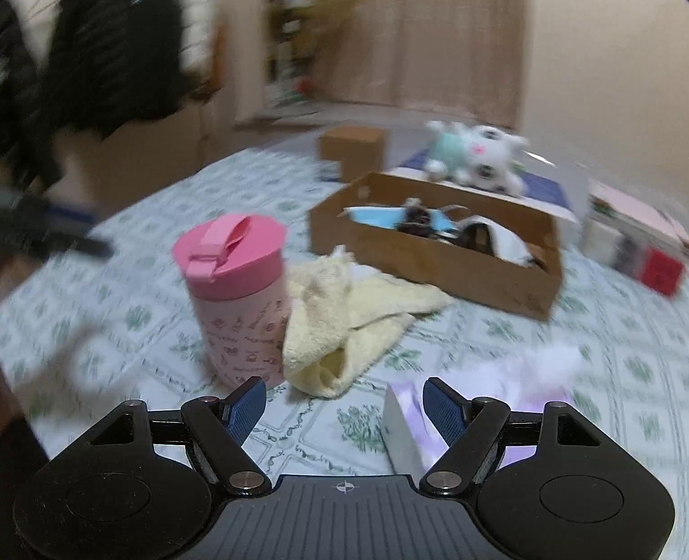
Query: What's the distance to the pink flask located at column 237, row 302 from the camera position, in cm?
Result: 23.3 cm
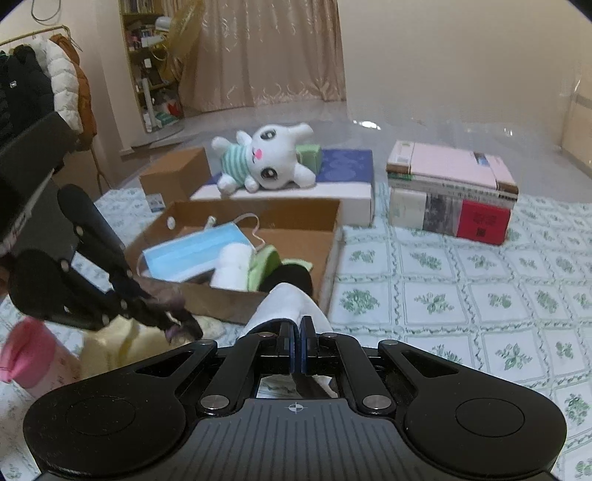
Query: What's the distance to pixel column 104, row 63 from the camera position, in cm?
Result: 111.7 cm
